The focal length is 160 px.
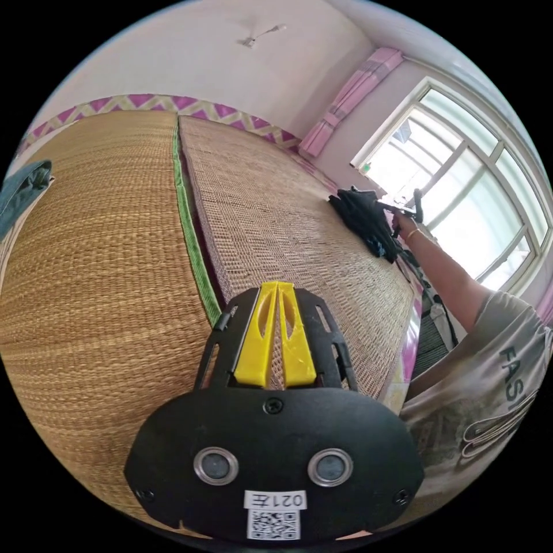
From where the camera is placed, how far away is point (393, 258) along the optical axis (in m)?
1.080

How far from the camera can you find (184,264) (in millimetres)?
261

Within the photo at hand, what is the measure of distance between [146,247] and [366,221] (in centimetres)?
116.1

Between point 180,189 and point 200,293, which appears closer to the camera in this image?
point 200,293

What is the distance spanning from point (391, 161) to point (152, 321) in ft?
9.598

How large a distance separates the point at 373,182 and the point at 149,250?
8.708 ft

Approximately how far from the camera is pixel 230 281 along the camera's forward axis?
0.977ft

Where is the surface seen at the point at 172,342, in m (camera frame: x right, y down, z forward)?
(-0.145, 0.083, 0.187)

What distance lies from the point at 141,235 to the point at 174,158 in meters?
0.468

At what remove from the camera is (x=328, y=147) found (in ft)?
6.606

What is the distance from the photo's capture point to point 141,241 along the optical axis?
0.231m

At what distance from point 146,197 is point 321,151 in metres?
2.844

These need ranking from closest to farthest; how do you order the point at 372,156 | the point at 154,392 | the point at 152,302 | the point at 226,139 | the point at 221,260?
the point at 154,392 < the point at 152,302 < the point at 221,260 < the point at 226,139 < the point at 372,156

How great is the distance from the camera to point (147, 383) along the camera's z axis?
0.451 feet

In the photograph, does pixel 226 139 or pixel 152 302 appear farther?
pixel 226 139

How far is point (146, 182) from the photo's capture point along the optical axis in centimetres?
30.8

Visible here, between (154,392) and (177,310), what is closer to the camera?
(154,392)

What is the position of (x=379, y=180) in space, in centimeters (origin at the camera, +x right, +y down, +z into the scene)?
(149.4, -148.9, 182.9)

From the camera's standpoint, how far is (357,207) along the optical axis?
96.4 centimetres

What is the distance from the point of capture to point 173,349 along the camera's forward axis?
183 millimetres

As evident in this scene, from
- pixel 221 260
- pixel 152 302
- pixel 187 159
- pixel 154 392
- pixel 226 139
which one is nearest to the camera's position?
pixel 154 392

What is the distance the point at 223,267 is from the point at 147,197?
10.87 inches

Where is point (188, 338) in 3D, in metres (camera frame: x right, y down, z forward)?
(-0.127, 0.080, 0.203)
